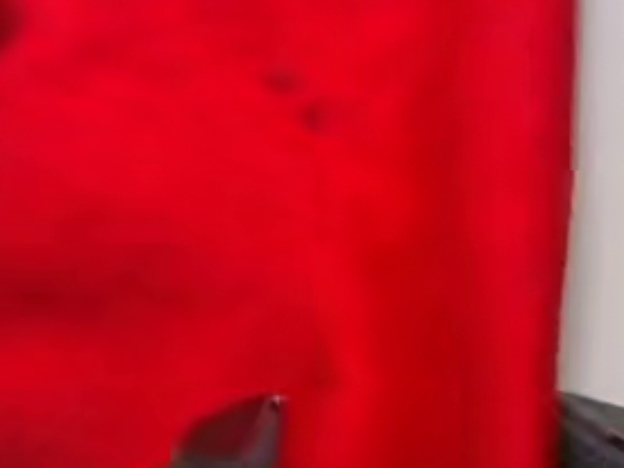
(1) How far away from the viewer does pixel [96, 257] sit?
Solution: 124 millimetres.
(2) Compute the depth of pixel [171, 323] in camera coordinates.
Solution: 117 millimetres.
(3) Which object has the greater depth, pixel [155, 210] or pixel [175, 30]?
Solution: Pixel [175, 30].
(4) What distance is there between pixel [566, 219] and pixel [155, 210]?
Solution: 57 millimetres.
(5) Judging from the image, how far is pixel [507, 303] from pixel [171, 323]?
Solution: 43 millimetres.
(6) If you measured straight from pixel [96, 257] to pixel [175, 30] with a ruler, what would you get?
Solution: 46 millimetres.
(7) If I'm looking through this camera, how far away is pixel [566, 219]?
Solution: 119 millimetres.
